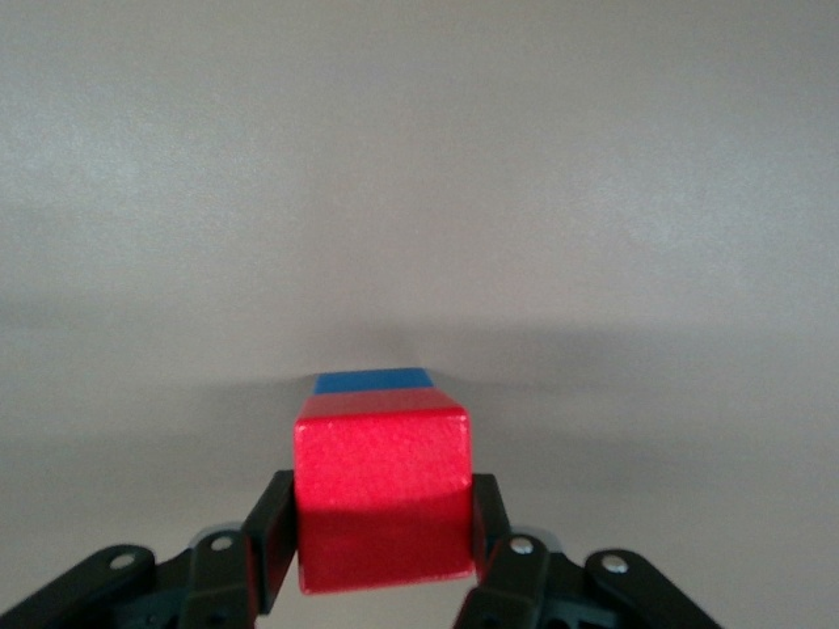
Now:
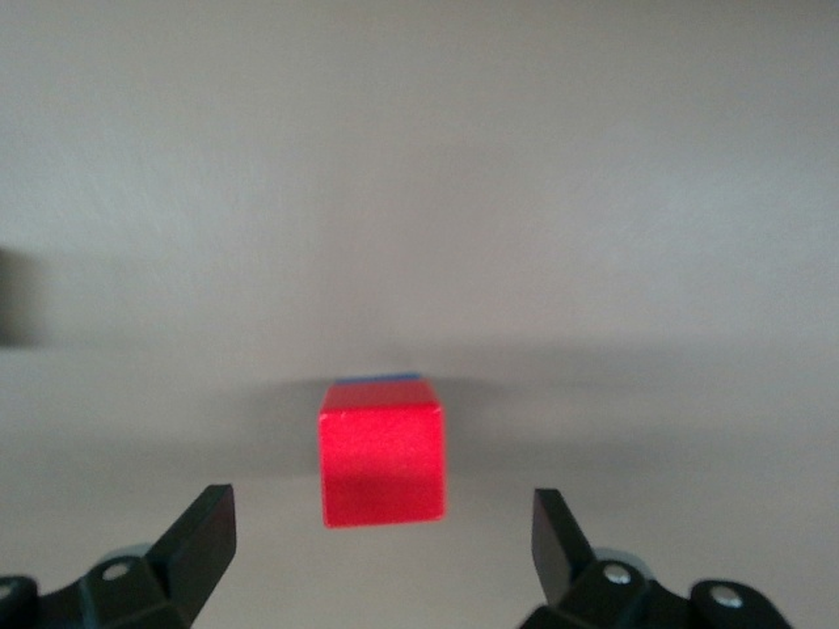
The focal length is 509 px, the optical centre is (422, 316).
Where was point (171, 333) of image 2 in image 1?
[108, 309]
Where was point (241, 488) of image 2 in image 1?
[198, 504]
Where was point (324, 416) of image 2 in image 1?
[304, 426]
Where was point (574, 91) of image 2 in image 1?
[630, 18]
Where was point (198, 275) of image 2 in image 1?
[145, 235]
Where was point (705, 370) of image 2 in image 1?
[766, 371]
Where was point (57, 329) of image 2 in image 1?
out of view
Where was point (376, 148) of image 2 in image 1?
[379, 80]
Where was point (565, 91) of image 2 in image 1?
[618, 18]
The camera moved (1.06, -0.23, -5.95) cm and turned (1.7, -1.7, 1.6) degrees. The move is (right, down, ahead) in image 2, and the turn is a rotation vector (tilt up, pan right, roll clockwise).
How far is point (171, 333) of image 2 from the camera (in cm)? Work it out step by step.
Same point in image 1: (108, 309)
Lens distortion: small
Corrected for the turn = (108, 309) rotated by (-1.7, 1.7, -1.6) degrees = (129, 333)
Parallax in x = 129 - 171 = -42 px
Pixels from centre = 129 - 422 = -293 px
Depth = (focal length × move right - pixels from centre × move ahead) / parallax = (509 × 1.06 - (-293) × (-5.95)) / (-42) = (539.54 - 1743.35) / (-42) = -1203.81 / (-42) = 28.7 cm
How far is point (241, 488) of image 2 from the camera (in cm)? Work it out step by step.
Same point in image 1: (198, 504)
Lens distortion: small
Corrected for the turn = (198, 504) rotated by (-1.7, 1.7, -1.6) degrees = (219, 525)
Parallax in y = 525 - 488 = 37 px
Pixels from centre = 525 - 316 = 209 px
Depth = (focal length × move down - pixels from centre × move ahead) / parallax = (509 × (-0.23) - 209 × (-5.95)) / 37 = (-117.07 - (-1243.55)) / 37 = 1126.48 / 37 = 30.4 cm
